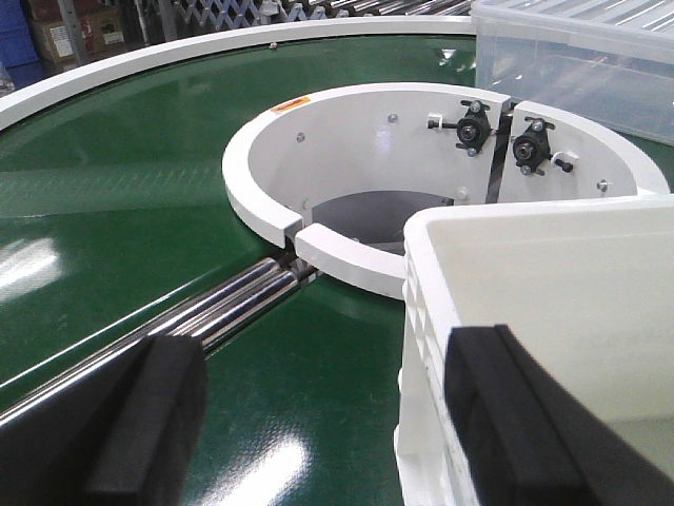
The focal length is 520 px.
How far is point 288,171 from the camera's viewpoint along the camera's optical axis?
39.61 inches

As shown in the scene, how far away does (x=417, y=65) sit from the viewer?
4.084 ft

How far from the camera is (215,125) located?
100.8 cm

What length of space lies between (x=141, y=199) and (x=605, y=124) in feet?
2.66

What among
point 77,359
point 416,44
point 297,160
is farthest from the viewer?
point 416,44

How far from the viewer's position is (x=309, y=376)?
0.51 meters

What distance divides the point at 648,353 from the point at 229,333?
0.39m

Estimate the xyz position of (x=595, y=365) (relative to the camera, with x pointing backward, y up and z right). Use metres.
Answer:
(-0.409, -0.106, 0.212)

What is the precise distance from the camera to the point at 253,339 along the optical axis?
0.55m

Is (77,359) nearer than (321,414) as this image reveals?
No

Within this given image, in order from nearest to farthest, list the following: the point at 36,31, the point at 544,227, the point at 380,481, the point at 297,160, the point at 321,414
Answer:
the point at 544,227 < the point at 380,481 < the point at 321,414 < the point at 297,160 < the point at 36,31

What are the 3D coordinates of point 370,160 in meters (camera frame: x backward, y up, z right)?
(-1.097, 0.146, 0.097)

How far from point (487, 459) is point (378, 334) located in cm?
46.3

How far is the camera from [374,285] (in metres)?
0.58

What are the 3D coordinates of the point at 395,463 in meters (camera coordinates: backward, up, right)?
(-0.431, -0.193, 0.059)

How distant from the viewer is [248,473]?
1.416 feet

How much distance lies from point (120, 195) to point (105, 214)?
52mm

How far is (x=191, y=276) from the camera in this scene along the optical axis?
639 millimetres

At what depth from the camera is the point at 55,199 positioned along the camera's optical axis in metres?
0.80

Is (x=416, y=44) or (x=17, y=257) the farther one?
(x=416, y=44)

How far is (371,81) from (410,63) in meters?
0.15

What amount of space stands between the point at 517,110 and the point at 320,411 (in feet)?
2.29

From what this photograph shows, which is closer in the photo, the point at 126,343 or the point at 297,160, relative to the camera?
the point at 126,343
